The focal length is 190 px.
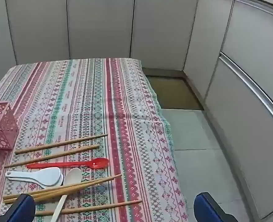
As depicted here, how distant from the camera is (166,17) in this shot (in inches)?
44.66

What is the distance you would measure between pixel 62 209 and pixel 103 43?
1.10 metres

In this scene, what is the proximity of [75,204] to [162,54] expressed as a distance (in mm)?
1184

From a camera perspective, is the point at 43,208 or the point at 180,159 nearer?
the point at 43,208

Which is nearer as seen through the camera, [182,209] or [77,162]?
[182,209]

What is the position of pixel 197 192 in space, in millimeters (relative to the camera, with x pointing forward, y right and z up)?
(727, 266, -335)

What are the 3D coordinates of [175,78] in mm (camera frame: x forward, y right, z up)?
(1469, 308, 258)

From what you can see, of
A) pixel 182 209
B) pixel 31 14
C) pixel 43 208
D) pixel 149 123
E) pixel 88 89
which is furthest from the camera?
pixel 31 14

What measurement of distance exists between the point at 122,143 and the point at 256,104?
0.57 metres

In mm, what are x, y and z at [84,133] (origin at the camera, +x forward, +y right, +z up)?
(473, -133, -58)

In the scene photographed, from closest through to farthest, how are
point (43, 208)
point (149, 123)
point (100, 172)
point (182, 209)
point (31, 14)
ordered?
1. point (43, 208)
2. point (182, 209)
3. point (100, 172)
4. point (149, 123)
5. point (31, 14)

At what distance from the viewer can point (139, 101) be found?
1.996ft

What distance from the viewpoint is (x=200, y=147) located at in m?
0.94

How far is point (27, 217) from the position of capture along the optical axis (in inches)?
3.26

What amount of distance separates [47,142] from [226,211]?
0.74 metres

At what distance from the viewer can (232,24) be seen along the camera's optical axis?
0.77m

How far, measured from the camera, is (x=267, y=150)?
0.59m

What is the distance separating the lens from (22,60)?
3.777 feet

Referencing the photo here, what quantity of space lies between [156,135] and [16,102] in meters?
0.47

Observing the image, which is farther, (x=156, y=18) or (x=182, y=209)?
(x=156, y=18)

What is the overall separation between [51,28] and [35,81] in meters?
0.60

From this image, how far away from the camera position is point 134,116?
0.54 metres

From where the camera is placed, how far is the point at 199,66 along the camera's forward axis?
3.805 ft
